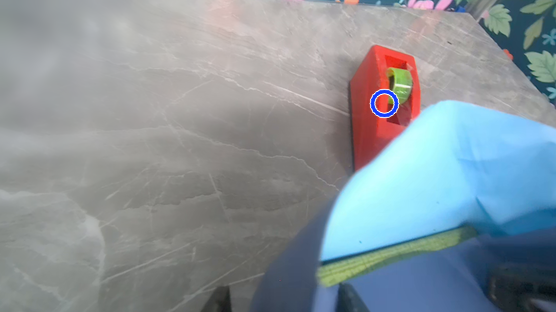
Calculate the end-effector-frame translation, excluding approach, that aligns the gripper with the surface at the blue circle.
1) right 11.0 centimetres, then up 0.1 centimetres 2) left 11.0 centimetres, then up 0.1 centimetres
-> 1
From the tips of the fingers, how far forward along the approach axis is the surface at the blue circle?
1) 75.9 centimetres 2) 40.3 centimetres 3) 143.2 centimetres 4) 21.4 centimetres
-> 4
